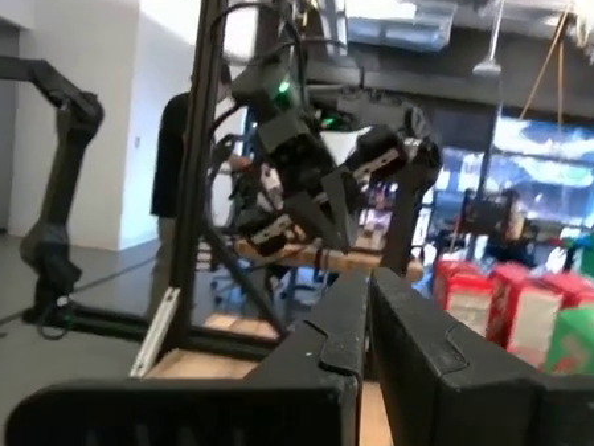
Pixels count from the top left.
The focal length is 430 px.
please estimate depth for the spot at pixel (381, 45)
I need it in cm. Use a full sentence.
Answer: The spot at pixel (381, 45) is at a depth of 447.5 cm.
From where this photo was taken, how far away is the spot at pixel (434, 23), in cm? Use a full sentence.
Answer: The spot at pixel (434, 23) has a depth from the camera of 386.0 cm.
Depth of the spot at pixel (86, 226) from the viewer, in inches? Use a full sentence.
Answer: The estimated depth of the spot at pixel (86, 226) from the camera is 174.4 in.
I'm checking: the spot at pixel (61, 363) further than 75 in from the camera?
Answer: yes
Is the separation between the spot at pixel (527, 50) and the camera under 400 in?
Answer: yes
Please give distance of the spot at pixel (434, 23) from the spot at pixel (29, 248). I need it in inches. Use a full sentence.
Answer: The real-world distance between the spot at pixel (434, 23) and the spot at pixel (29, 248) is approximately 155.1 in.
